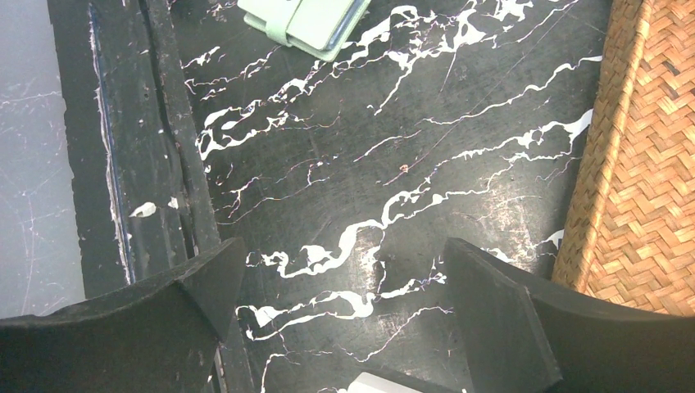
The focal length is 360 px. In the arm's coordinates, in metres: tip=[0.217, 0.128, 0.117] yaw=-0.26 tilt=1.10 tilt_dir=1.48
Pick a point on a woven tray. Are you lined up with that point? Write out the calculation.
Woven tray: pixel (640, 164)
Where the gripper would land, going straight down: (389, 255)
Offset right in the image ≈ 0.154 m
Offset up in the image ≈ 0.050 m
Image right, in the arm's axes = (cos(yaw), sin(yaw)) = (cos(-0.26), sin(-0.26)) = (0.966, -0.257)
Image up, in the arm's axes = (-sin(yaw), cos(yaw)) = (0.257, 0.966)
Move = offset right * image right + offset up * image up = 0.154 * (0.966, -0.257) + 0.050 * (0.257, 0.966) = (0.162, 0.009) m
Goal = tip + move = (0.217, 0.128) + (0.162, 0.009) = (0.379, 0.137) m
Distance to move = sqrt(0.162^2 + 0.009^2) = 0.162 m
Lined up (within 0.02 m)? 0.162 >= 0.02, so no
